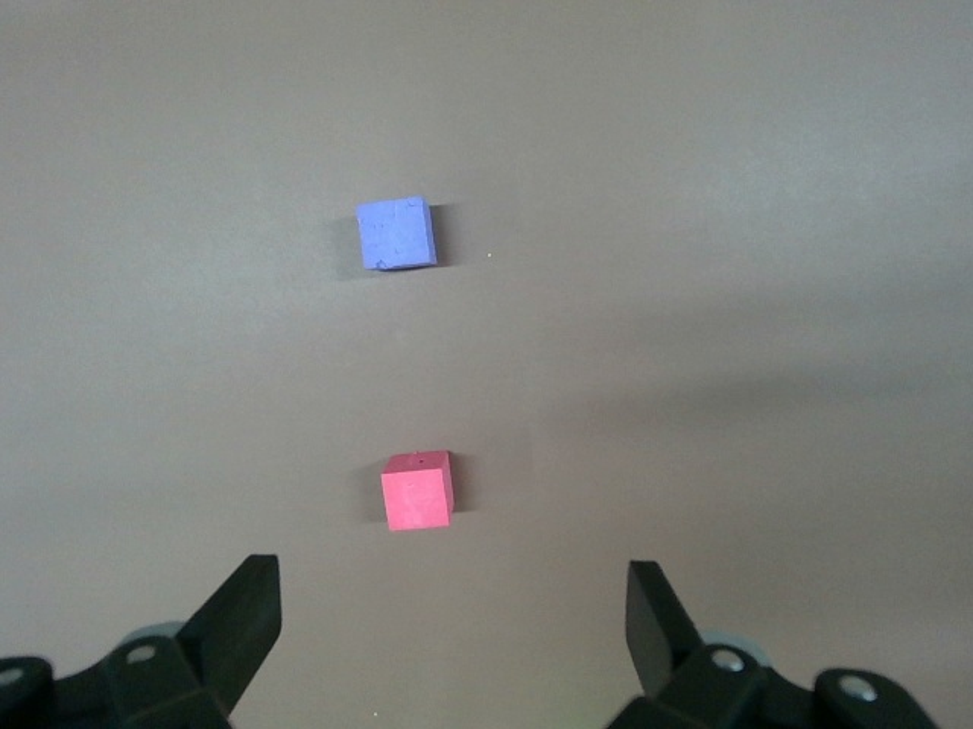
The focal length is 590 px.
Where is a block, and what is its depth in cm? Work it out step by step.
Position in the image: (417, 479)
Endpoints: (413, 453), (421, 527)
Size in pixels = sqrt((421 - 413)^2 + (527 - 453)^2) = 74 px
True size: about 7.6 cm
Depth = focal length * true size / size in pixels = 590 * 7.6 / 74 = 60.6 cm
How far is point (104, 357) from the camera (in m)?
0.608
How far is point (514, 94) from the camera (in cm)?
56.4
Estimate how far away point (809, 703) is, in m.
0.100
